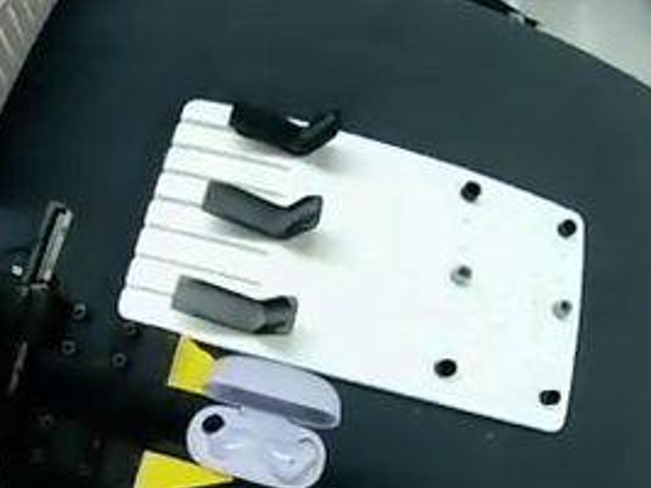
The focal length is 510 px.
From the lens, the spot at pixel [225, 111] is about 34.2 centimetres away.
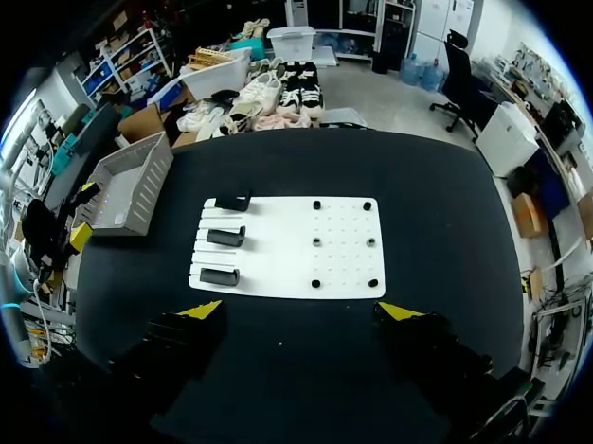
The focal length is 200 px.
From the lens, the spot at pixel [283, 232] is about 30.1 centimetres away.
